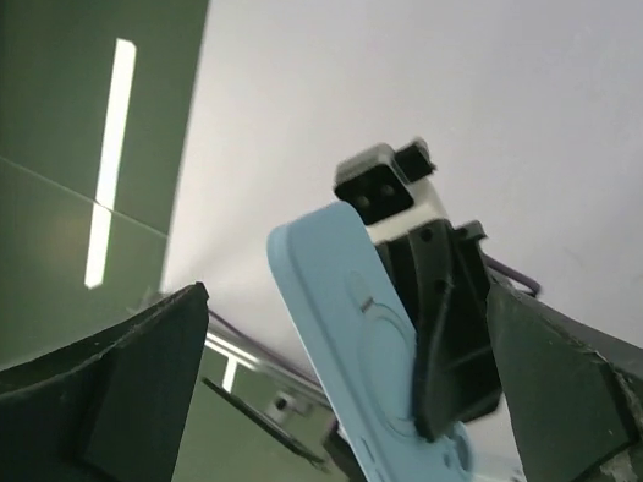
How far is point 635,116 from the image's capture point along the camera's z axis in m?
0.61

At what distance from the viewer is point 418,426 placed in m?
0.19

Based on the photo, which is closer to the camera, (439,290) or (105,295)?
(439,290)

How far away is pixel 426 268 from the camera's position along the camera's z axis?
259 millimetres

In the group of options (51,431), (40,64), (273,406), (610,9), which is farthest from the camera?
(40,64)

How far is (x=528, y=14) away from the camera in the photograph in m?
0.64

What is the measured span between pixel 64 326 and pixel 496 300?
1.68m

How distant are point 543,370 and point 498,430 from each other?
75.3 centimetres

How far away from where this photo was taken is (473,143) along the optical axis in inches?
28.02

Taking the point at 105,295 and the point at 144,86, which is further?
the point at 105,295

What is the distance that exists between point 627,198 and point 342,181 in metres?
0.54

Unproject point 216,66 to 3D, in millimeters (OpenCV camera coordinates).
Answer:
(-188, -315, 873)

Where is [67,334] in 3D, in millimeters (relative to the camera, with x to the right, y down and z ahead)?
(-804, 297, 1562)

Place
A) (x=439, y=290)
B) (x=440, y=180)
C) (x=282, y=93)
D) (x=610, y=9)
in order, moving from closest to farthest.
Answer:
1. (x=439, y=290)
2. (x=610, y=9)
3. (x=440, y=180)
4. (x=282, y=93)

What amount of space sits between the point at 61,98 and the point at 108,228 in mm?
370

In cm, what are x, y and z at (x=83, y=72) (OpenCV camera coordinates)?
(-62.0, -43.9, 127.6)

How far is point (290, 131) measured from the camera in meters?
0.84

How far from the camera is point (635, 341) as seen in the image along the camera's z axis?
0.67 metres

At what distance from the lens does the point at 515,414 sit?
12.3 cm

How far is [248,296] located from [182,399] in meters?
0.84

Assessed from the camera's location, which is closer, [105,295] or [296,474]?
[296,474]

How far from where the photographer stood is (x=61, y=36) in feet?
4.20

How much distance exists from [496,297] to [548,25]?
25.31 inches
